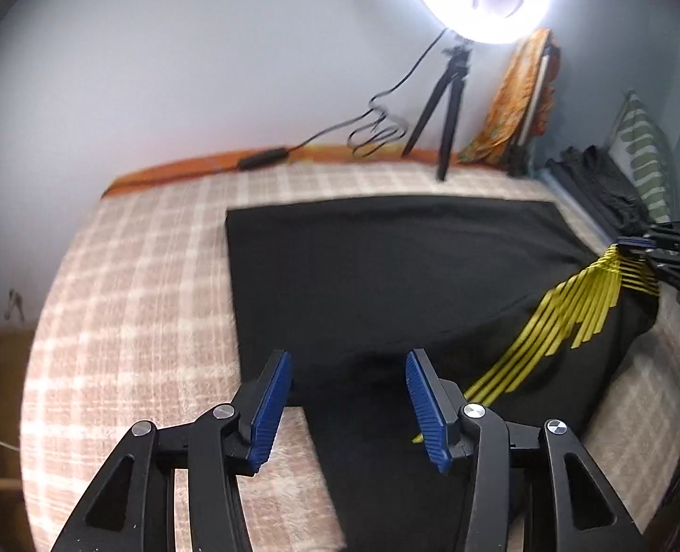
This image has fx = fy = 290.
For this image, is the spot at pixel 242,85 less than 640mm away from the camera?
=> Yes.
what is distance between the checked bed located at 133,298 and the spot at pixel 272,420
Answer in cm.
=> 19.2cm.
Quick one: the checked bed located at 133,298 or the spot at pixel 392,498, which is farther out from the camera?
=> The checked bed located at 133,298.
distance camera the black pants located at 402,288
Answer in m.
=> 0.220m.
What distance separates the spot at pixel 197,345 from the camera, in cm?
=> 17.8cm.
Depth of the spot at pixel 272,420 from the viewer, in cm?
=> 8.1cm.
